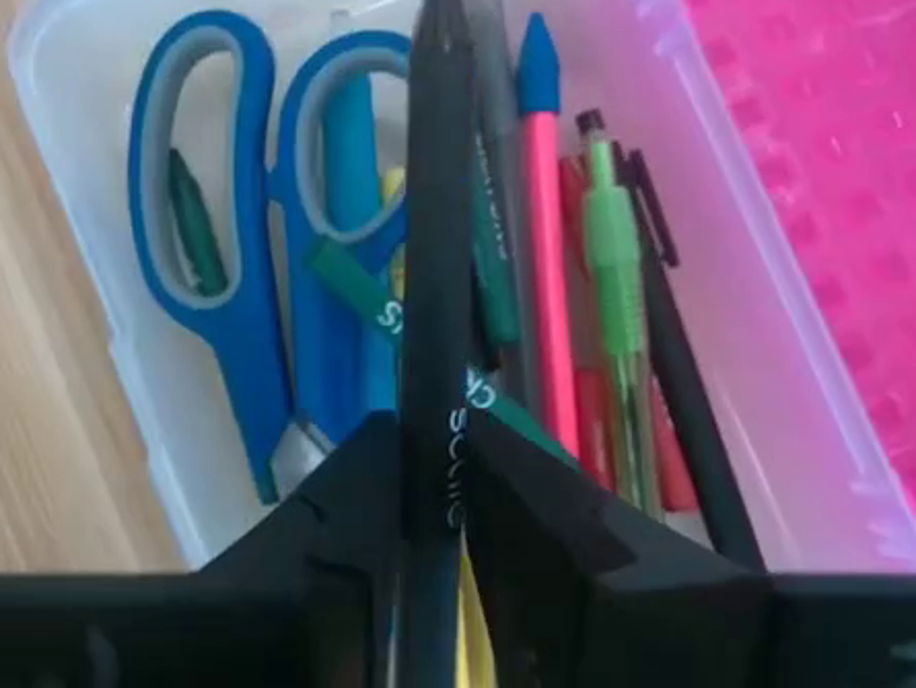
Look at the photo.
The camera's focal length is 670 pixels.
- To shift a zoomed-in viewing window from the green marker seen at (200, 246) over to the pink marker seen at (538, 58), would the window move left or right?
= right
- Suppose scene points in front of the lens get negative z values. Which object's z is the maximum of the two, the black pen seen at (441, 122) or the green marker seen at (200, 246)?
= the black pen
- Cropping slivers off the image's upper edge, which object is lost sooner, the green marker seen at (200, 246) or the pink marker seen at (538, 58)?
= the pink marker
- If the photo were cut along a vertical line running between the black pen seen at (441, 122) and the green marker seen at (200, 246), which piece would hold the black pen seen at (441, 122), the left or right one?
= right
- If this photo were rotated 180 degrees, which would then sit nearer the top edge, the green marker seen at (200, 246) or the pink marker seen at (538, 58)?
= the green marker
